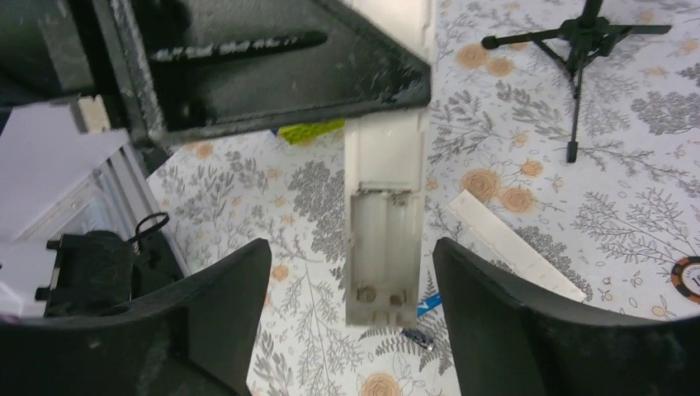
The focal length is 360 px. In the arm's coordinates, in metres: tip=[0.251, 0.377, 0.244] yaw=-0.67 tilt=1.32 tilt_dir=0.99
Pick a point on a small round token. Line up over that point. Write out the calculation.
Small round token: pixel (683, 278)
Spot straight below the gripper: (432, 315)
Offset right in the picture ~ 0.212 m
Offset up in the picture ~ 0.020 m
Picture right, in the arm's axes = (cos(yaw), sin(yaw)) = (cos(-0.67), sin(-0.67)) = (0.784, -0.621)
Picture up, in the arm's axes = (-sin(yaw), cos(yaw)) = (0.621, 0.784)
Move = offset right * picture right + offset up * picture up = 0.212 * (0.784, -0.621) + 0.020 * (0.621, 0.784) = (0.179, -0.116) m
Target = tip + move = (0.251, 0.377) + (0.179, -0.116) = (0.430, 0.261) m
Length of the move = sqrt(0.179**2 + (-0.116)**2) = 0.213 m
Lined up to begin with (within 0.02 m)? 0.213 >= 0.02, so no
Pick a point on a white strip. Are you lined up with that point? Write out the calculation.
White strip: pixel (521, 257)
Spot straight below the gripper: (432, 315)
Offset right in the picture ~ 0.091 m
Offset up in the picture ~ 0.050 m
Picture right, in the arm's axes = (cos(yaw), sin(yaw)) = (cos(-0.67), sin(-0.67)) = (0.784, -0.621)
Picture up, in the arm's axes = (-sin(yaw), cos(yaw)) = (0.621, 0.784)
Move = offset right * picture right + offset up * picture up = 0.091 * (0.784, -0.621) + 0.050 * (0.621, 0.784) = (0.102, -0.017) m
Target = tip + move = (0.251, 0.377) + (0.102, -0.017) = (0.353, 0.360) m
Length of the move = sqrt(0.102**2 + (-0.017)**2) = 0.103 m
Lined up (within 0.02 m)? 0.103 >= 0.02, so no
